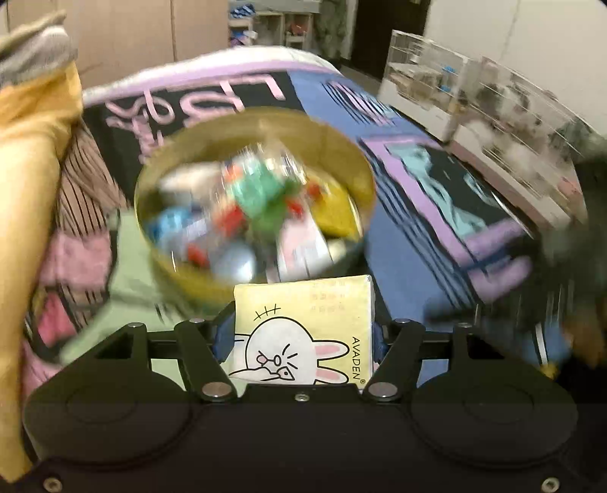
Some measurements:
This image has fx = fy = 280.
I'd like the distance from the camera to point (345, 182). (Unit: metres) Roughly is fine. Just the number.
0.39
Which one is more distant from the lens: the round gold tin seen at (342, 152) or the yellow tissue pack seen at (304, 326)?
round gold tin
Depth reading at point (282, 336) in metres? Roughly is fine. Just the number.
0.12
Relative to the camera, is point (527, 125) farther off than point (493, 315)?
yes
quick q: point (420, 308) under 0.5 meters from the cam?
yes
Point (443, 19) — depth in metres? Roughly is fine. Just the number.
1.37
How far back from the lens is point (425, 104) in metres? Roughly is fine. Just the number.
1.56
